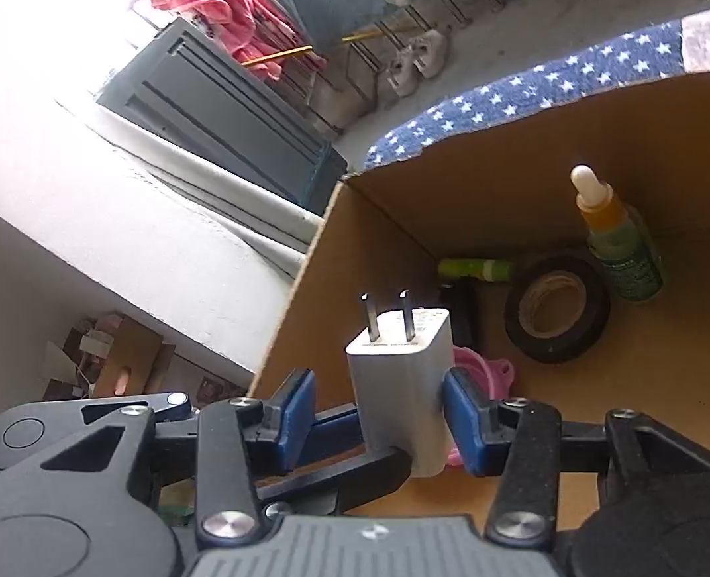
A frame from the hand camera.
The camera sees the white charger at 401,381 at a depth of 13.1 cm.
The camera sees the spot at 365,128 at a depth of 195.2 cm.
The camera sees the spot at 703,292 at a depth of 25.0 cm.
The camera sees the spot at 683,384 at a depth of 23.8 cm.
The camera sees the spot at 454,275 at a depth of 40.0 cm.
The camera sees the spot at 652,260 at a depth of 25.8 cm.
